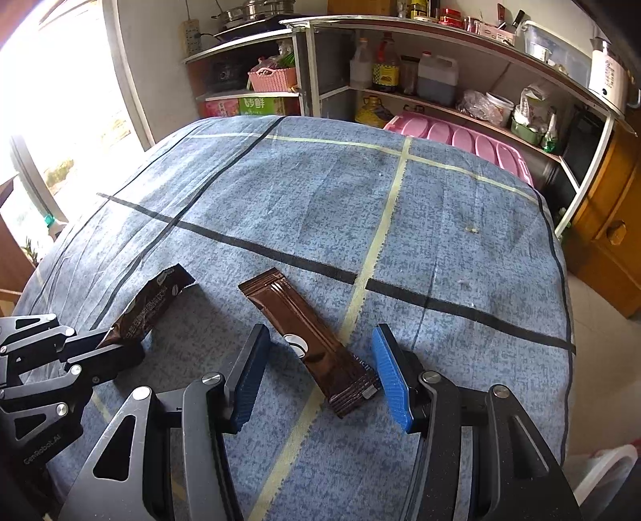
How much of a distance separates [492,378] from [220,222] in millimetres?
208

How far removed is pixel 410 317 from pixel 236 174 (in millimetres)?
196

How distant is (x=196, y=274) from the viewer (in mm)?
150

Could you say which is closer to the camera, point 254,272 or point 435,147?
point 254,272

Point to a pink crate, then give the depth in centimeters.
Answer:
(461,138), 67.0 centimeters

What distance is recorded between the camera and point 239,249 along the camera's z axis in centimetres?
16.0

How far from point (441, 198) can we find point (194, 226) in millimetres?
201

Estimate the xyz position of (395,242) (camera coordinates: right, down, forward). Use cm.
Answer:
(4.9, -1.7, 15.4)

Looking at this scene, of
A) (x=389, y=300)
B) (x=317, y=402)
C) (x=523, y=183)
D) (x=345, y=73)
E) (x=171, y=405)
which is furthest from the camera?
(x=345, y=73)

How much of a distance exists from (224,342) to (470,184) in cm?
23.4

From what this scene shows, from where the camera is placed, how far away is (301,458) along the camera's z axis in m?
0.085

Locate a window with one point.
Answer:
(48, 100)

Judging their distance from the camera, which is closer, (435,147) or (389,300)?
(389,300)

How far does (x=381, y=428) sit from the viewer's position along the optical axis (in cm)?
9.0

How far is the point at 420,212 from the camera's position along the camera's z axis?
0.170m

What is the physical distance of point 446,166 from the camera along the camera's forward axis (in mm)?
203

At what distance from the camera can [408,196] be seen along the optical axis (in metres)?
0.180

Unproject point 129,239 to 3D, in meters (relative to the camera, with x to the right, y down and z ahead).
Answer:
(-0.176, -0.028, 0.178)

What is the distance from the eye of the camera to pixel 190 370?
0.364 feet
